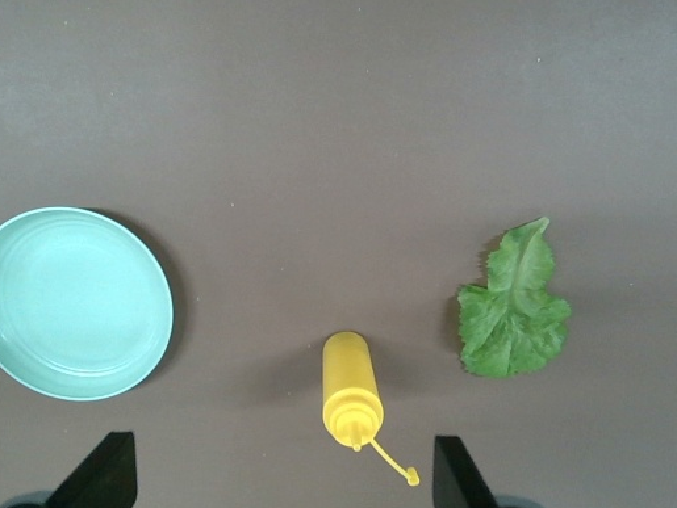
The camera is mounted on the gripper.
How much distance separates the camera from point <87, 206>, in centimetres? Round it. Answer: 49 centimetres
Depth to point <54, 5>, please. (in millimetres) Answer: 450 millimetres
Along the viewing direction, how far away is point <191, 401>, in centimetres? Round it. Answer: 54 centimetres
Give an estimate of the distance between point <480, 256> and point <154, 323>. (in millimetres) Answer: 335 millimetres
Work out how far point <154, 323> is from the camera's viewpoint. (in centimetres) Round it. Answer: 51 centimetres
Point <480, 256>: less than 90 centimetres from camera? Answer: Yep
